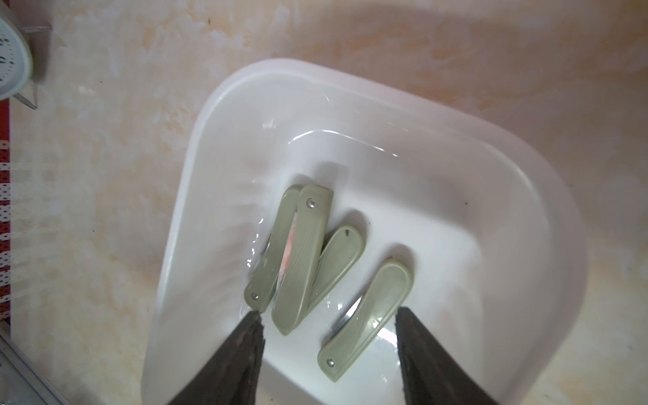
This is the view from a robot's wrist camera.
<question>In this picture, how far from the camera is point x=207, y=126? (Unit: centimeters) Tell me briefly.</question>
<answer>Point x=207, y=126 sits 11.5 centimeters from the camera.</answer>
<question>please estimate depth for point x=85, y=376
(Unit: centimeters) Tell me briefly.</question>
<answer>The distance between the lens and point x=85, y=376 is 29.8 centimeters.</answer>
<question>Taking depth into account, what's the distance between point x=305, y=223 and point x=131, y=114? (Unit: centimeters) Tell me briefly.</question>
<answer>The 3D distance between point x=305, y=223 and point x=131, y=114 comes to 20.8 centimeters.</answer>
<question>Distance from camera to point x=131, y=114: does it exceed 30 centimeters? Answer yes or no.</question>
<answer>no</answer>
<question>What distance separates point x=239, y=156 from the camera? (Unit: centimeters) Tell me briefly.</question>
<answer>From the viewpoint of this photo, point x=239, y=156 is 14.3 centimeters away.</answer>
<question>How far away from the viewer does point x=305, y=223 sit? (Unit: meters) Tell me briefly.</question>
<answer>The camera sees point x=305, y=223 at a depth of 0.152 meters.</answer>
